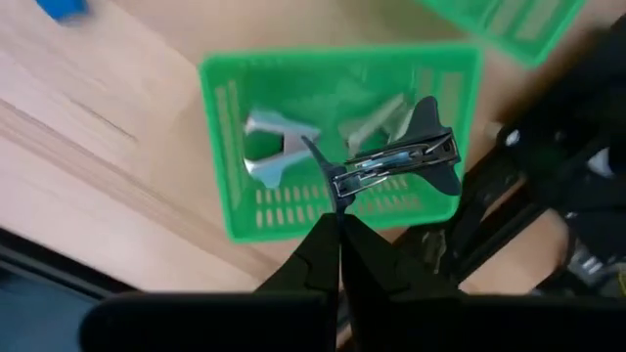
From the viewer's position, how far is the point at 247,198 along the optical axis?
8.44 inches

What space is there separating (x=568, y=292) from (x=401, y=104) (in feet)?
0.968

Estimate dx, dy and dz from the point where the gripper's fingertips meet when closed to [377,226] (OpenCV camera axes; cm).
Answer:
(3.0, 1.2, 8.6)

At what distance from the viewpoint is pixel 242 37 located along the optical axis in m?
0.201

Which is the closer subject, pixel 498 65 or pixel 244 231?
pixel 244 231

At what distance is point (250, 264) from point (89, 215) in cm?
12.9

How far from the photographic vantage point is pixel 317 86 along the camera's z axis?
0.219m

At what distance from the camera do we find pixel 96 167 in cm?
22.1

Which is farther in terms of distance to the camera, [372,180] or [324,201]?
[324,201]

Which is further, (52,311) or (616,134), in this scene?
(52,311)

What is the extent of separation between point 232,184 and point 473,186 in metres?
0.188

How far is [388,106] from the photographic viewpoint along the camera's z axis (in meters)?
0.222

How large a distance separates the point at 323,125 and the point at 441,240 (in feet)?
0.447

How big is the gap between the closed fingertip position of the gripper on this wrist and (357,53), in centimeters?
9.6

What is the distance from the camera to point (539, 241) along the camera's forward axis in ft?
1.019

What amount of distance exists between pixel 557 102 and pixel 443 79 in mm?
99

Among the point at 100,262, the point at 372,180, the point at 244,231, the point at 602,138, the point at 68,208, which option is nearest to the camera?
the point at 372,180

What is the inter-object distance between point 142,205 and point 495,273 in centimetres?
33.4

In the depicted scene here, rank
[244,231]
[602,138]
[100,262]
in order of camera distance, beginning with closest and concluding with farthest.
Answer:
1. [244,231]
2. [602,138]
3. [100,262]

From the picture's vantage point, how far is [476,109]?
0.247 meters

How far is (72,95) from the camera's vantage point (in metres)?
0.200

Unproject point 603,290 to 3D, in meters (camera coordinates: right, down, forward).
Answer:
(0.307, 0.120, 0.331)

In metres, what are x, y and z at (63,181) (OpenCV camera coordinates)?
(-0.176, 0.003, 0.222)

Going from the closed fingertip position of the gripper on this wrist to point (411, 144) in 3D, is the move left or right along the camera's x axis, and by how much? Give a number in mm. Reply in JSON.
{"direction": "right", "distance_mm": 22}

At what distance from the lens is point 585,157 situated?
22.4 cm

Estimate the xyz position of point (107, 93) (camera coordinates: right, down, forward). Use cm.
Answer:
(-13.2, -5.4, 20.3)

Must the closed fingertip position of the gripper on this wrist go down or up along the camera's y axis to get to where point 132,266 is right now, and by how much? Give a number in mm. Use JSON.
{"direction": "down", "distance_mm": 55}
